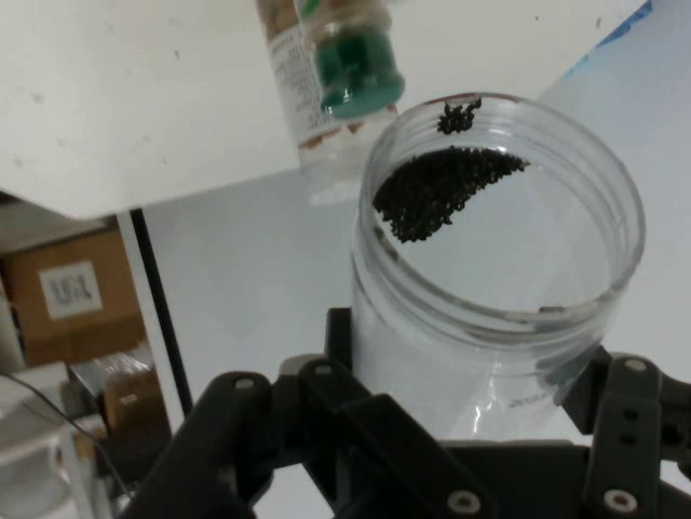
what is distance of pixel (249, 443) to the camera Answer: I'd say 13.2 cm.
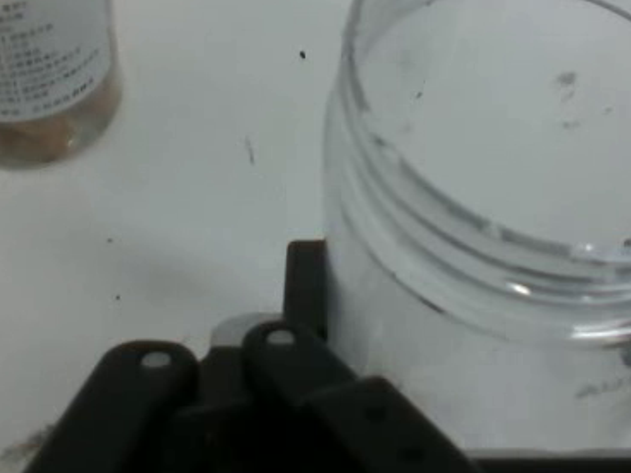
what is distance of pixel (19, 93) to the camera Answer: I'd say 30.1 cm.
